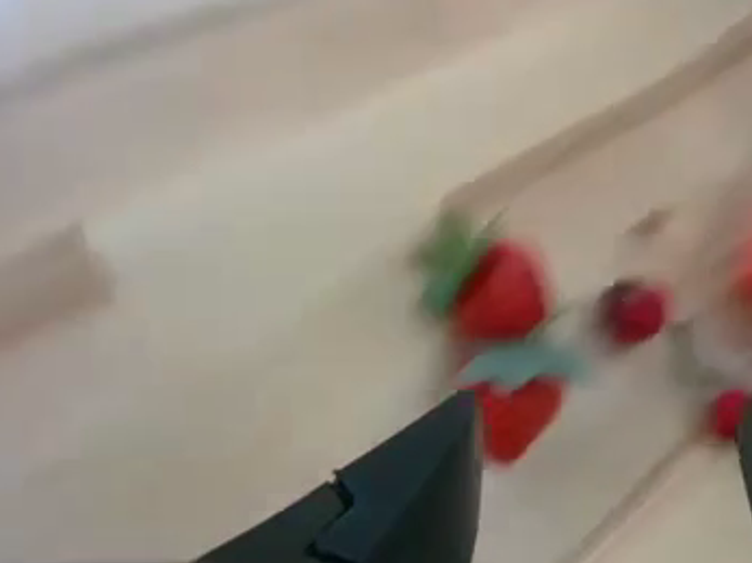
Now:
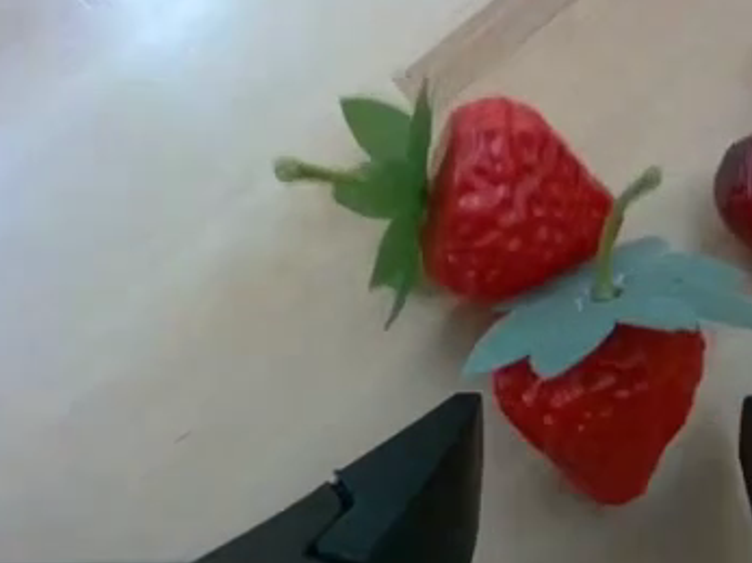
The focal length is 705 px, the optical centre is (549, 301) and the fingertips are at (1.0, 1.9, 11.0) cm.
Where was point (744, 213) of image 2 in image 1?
[613, 320]
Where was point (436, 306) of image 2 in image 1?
[442, 328]
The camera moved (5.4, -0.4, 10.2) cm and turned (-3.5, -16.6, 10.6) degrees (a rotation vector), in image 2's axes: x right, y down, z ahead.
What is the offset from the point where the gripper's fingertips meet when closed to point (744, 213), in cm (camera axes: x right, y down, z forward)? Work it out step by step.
In image 1: (613, 320)
Lens distortion: small
Corrected for the turn = (613, 320) rotated by (3.5, 16.6, -10.6) degrees = (828, 244)
Parallax in x = 828 - 744 = 84 px
Pixels from centre = 828 - 549 = 279 px
Depth = (focal length · move right - pixels from centre · move ahead) / parallax = (705 · 5.4 - 279 · 10.2) / 84 = (3807 - 2845.8) / 84 = 961.2 / 84 = 11.4 cm
Right of the camera = (x - centre x) · depth / focal length = (744 - 549) · 11.4 / 705 = 3.2 cm
Down from the camera = (y - centre y) · depth / focal length = (213 - 301) · 11.4 / 705 = -1.4 cm
Offset = (right, down, depth) - fingertips = (3.2, -1.4, 11.4) - (1.0, 1.9, 11.0) = (2.2, -3.3, 0.4) cm
Between the fingers? no
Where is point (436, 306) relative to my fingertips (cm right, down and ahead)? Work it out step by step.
In image 1: (442, 328)
Lens distortion: small
Corrected for the turn = (442, 328) rotated by (3.5, 16.6, -10.6) degrees = (649, 285)
Parallax in x = 649 - 436 = 213 px
Pixels from centre = 649 - 549 = 100 px
Depth = (focal length · move right - pixels from centre · move ahead) / parallax = (705 · 5.4 - 100 · 10.2) / 213 = (3807 - 1020) / 213 = 2787 / 213 = 13.1 cm
Right of the camera = (x - centre x) · depth / focal length = (436 - 549) · 13.1 / 705 = -2.1 cm
Down from the camera = (y - centre y) · depth / focal length = (306 - 301) · 13.1 / 705 = 0.1 cm
Offset = (right, down, depth) - fingertips = (-2.1, 0.1, 13.1) - (1.0, 1.9, 11.0) = (-3.1, -1.8, 2.1) cm
Between the fingers? no
